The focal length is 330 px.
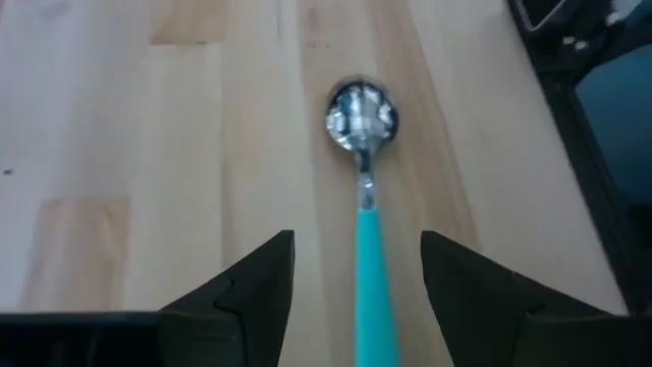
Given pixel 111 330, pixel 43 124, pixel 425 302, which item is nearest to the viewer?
pixel 111 330

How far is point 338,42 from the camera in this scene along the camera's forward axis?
0.654 ft

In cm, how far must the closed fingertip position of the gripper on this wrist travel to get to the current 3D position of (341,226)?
5.1

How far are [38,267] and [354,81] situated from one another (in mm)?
177

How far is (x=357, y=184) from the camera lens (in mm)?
169

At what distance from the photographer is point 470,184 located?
172 mm

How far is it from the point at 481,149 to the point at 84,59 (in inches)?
9.01

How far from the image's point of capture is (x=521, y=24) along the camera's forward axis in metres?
0.20

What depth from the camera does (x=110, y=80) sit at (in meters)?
0.18

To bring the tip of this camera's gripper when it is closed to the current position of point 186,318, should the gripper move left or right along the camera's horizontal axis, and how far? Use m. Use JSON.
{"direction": "left", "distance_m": 0.028}

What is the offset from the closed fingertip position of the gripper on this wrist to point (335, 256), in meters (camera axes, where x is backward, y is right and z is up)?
(-0.046, -0.007, -0.014)

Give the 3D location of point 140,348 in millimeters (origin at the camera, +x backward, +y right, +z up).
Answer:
(-35, -21, -18)

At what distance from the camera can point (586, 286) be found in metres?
0.16

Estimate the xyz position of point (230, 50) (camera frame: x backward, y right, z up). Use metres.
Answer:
(-0.193, -0.058, 0.080)

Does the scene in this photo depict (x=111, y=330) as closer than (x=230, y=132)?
Yes

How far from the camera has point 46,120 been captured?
0.17 meters

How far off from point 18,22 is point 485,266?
10.75 inches

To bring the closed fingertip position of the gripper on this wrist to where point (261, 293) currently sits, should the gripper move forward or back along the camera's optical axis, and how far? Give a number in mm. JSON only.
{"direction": "back", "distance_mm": 40}

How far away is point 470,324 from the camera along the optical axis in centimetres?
7.6

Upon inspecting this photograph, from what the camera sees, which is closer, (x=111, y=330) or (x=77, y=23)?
(x=111, y=330)

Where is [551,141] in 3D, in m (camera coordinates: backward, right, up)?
(-0.183, 0.125, 0.025)

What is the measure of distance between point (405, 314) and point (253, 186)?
0.10 metres

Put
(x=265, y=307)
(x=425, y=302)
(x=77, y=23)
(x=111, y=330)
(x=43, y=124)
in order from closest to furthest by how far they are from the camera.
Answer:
(x=111, y=330) < (x=265, y=307) < (x=425, y=302) < (x=43, y=124) < (x=77, y=23)

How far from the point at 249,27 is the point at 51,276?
16.6cm

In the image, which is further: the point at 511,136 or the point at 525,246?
the point at 511,136

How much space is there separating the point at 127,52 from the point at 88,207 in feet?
0.31

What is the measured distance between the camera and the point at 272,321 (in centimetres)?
7.9
